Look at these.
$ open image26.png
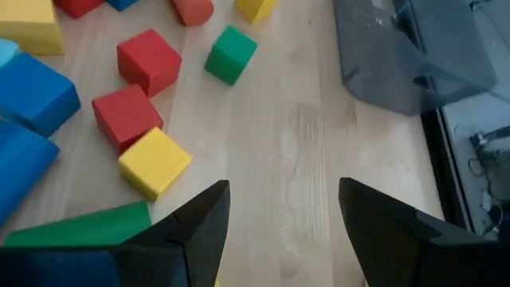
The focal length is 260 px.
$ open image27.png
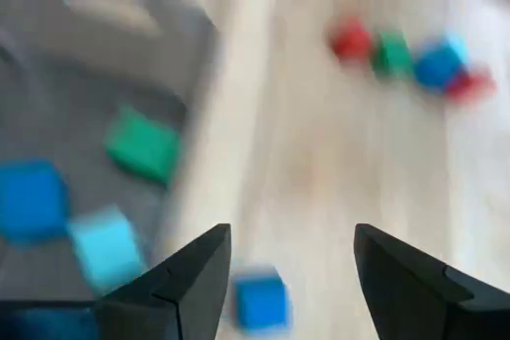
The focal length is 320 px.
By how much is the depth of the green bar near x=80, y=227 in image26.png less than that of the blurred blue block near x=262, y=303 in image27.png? 2.8 in
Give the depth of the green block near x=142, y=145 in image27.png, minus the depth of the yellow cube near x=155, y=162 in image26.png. 2.4 in
